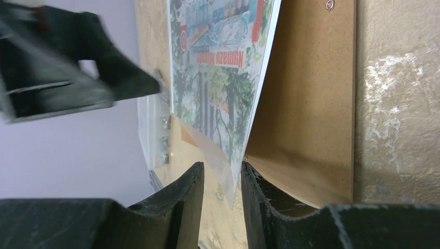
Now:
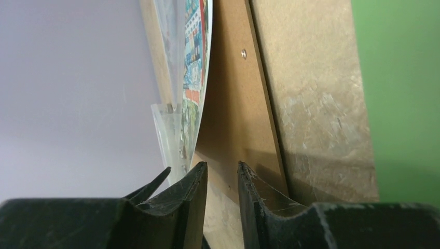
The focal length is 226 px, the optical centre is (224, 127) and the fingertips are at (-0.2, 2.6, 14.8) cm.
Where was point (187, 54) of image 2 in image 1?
[214, 10]
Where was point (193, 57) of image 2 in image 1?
[231, 11]
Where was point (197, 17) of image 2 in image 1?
out of view
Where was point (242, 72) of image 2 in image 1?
[319, 27]
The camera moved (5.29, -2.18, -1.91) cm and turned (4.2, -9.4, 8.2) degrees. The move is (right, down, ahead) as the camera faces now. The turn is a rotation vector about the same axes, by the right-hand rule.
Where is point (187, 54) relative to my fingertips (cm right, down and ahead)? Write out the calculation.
Match in image 1: (214, 10)
Lens distortion: small
Corrected for the turn = (214, 10) rotated by (-4.2, 9.4, -8.2) degrees = (236, 30)
Shift in x = 236 - 187 = 49 px
Pixels from centre = 236 - 224 = 12 px
Depth = (focal length · move right - pixels from centre · move ahead) / shift = (226 · 5.29 - 12 · (-1.91)) / 49 = (1195.54 - (-22.92)) / 49 = 1218.46 / 49 = 24.9 cm
Right of the camera = (x - centre x) · depth / focal length = (187 - 224) · 24.9 / 226 = -4.1 cm
Down from the camera = (y - centre y) · depth / focal length = (54 - 127) · 24.9 / 226 = -8.0 cm
From the fingertips = (right, down, depth) - fingertips = (-4.1, -8.0, 24.9) - (-0.2, 2.6, 14.8) = (-3.9, -10.6, 10.1) cm
Is that point where the fingertips would close? no
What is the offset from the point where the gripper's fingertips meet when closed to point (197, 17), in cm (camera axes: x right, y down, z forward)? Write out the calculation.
Match in image 1: out of view, so can't triangulate
Depth by eye ≈ 18.9 cm
Right of the camera = (x - centre x) · depth / focal length = (197 - 224) · 18.9 / 226 = -2.3 cm
Down from the camera = (y - centre y) · depth / focal length = (17 - 127) · 18.9 / 226 = -9.2 cm
From the fingertips = (right, down, depth) - fingertips = (-2.3, -9.2, 18.9) - (-0.2, 2.6, 14.8) = (-2.1, -11.8, 4.1) cm
Is that point where the fingertips would close? no
